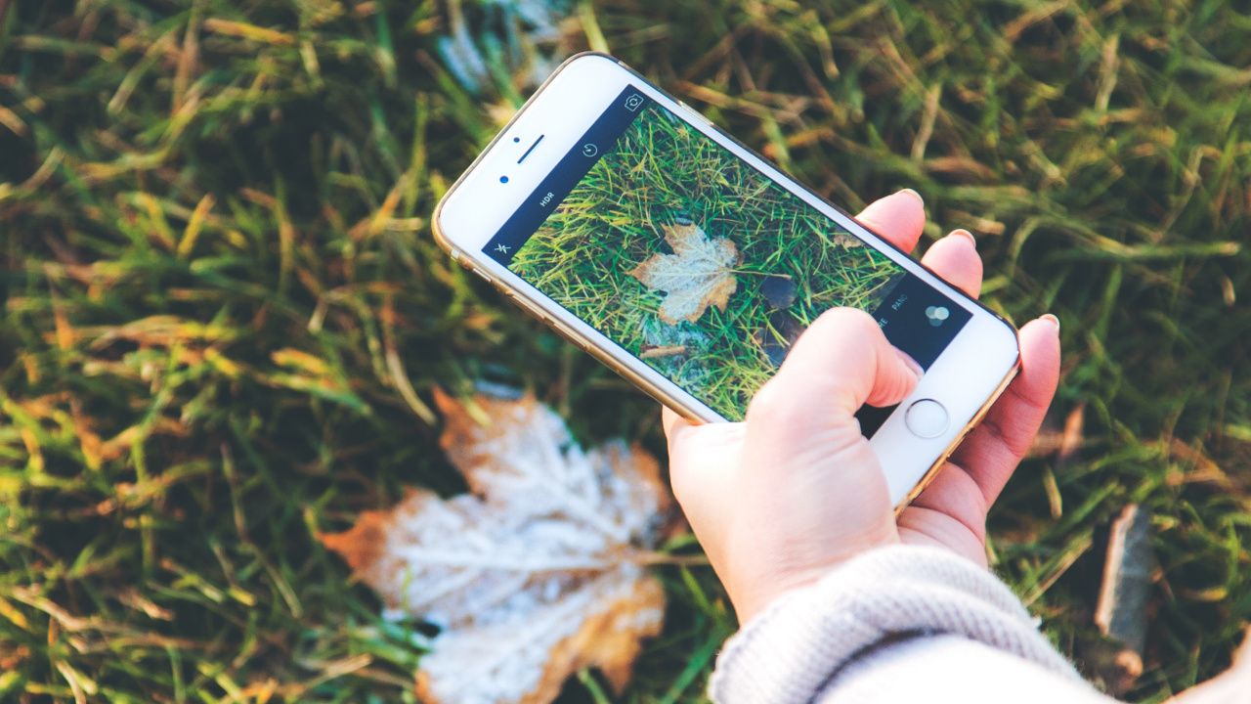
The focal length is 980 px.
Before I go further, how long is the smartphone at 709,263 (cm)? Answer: 13.8
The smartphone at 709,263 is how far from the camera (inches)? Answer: 9.4
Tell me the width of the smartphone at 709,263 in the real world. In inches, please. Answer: 2.5
